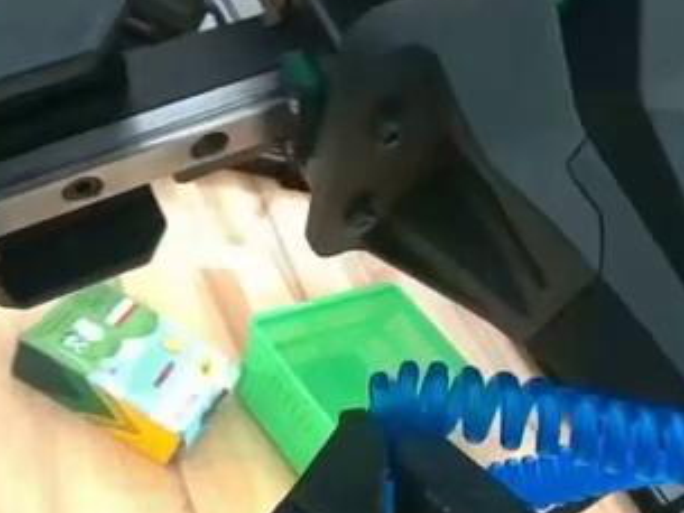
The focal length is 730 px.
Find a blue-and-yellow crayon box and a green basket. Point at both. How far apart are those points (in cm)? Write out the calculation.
Blue-and-yellow crayon box: at (113, 359), depth: about 38.6 cm
Green basket: at (326, 339), depth: about 49.6 cm
Gap in the image plane: about 11.3 cm
Depth gap = 49.6 - 38.6 = 11.0 cm
Distance = sqrt(gap in the image plane^2 + depth gap^2) = sqrt(11.3^2 + 11.0^2) = 15.8 cm
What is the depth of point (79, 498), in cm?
35.1
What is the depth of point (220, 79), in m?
0.111
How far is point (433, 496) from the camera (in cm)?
7.8
